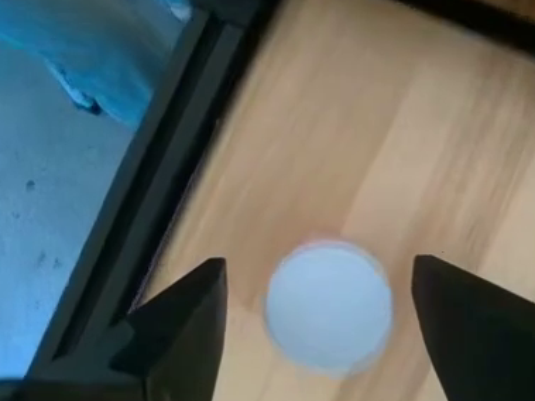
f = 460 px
With respect to the gripper tips, the lateral displacement of the white-topped bottle is 0.2 centimeters left.
